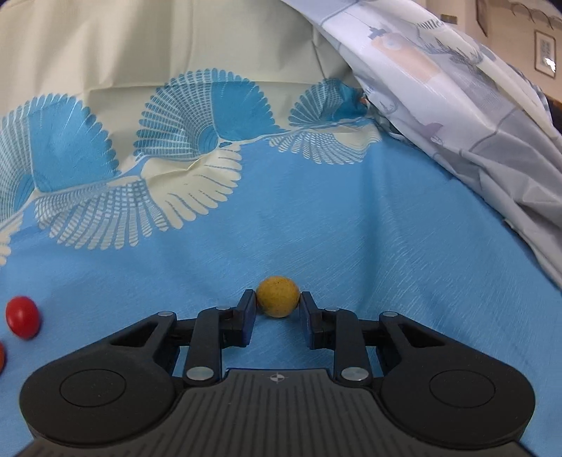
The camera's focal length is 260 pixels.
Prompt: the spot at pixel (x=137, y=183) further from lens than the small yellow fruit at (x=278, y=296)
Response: yes

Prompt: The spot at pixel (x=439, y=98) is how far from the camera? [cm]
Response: 29.2 cm

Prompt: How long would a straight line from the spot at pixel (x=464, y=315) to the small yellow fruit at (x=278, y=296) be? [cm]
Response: 11.9 cm

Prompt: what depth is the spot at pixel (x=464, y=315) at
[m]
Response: 0.130 m

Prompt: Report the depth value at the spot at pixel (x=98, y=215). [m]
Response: 0.209 m

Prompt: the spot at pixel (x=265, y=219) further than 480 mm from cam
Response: no

